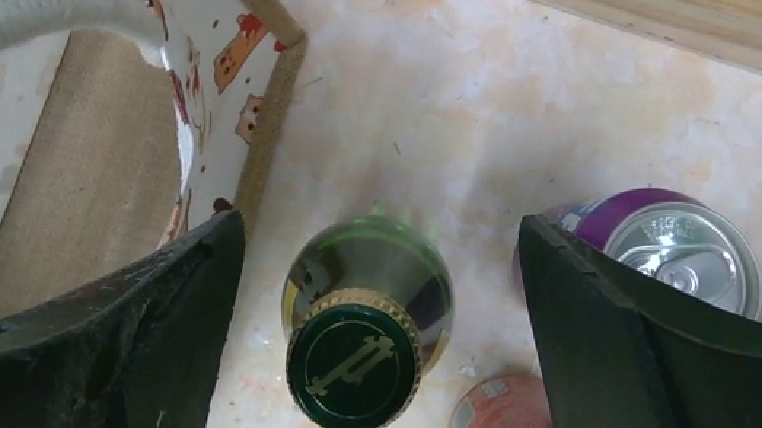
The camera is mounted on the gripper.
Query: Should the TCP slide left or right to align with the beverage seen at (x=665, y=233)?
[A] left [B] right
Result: B
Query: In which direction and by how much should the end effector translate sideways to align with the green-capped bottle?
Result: Left by 0.1 inches.
